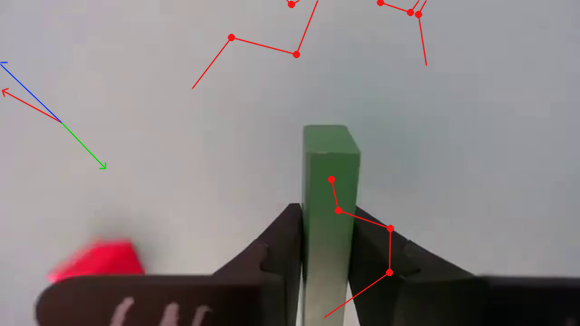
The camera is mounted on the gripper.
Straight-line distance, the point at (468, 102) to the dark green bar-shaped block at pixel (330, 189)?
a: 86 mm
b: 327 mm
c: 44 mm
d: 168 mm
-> a
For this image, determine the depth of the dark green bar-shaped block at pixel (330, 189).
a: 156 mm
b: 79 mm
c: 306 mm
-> b
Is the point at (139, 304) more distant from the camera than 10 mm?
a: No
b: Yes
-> b
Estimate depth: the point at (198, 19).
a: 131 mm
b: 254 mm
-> a
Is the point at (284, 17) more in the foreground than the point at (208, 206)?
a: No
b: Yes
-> b
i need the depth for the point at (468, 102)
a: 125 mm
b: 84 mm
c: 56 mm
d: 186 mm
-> a
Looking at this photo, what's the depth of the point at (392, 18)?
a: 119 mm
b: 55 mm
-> a
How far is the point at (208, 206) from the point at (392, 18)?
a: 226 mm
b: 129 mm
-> b
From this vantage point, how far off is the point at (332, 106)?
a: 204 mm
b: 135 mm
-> b
